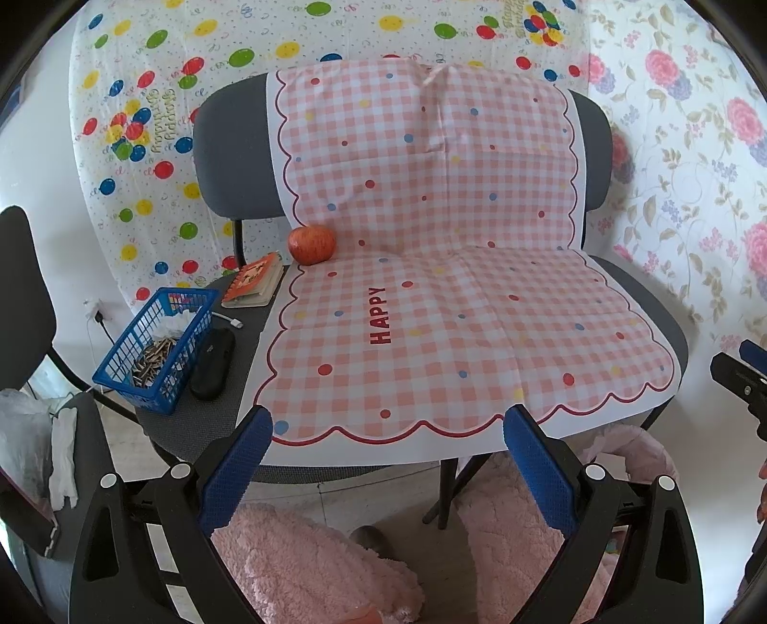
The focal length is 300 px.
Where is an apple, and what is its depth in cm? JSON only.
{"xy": [312, 244], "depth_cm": 46.0}
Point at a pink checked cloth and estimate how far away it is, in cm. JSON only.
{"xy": [456, 312], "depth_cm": 35.6}
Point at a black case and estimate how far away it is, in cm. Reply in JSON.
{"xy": [214, 358], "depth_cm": 29.1}
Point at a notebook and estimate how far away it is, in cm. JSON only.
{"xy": [254, 283], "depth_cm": 39.4}
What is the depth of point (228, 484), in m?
0.070
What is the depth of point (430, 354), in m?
0.303
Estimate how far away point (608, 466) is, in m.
0.408
